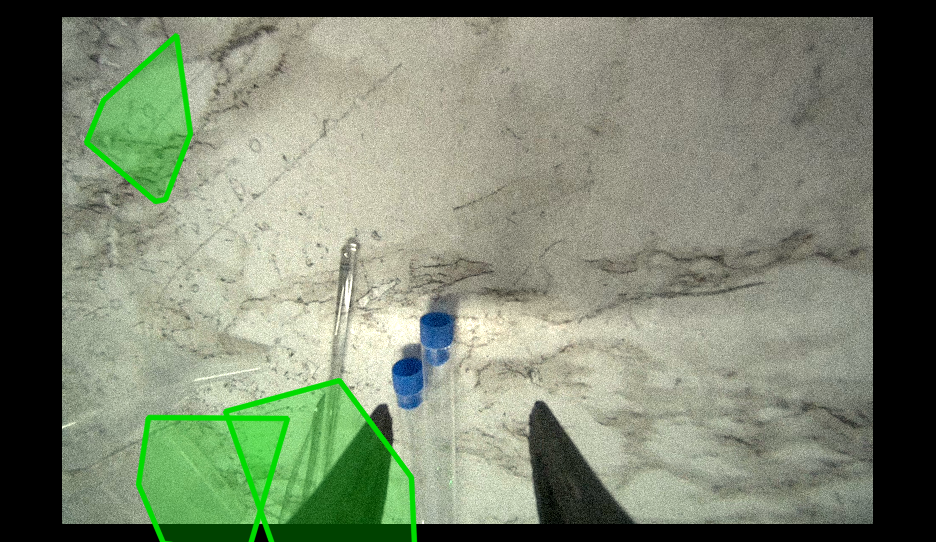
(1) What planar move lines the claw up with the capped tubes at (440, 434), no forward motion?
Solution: 7 millimeters to the left / 63 millimeters down.
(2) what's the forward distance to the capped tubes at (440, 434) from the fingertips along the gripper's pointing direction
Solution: 38 millimeters.
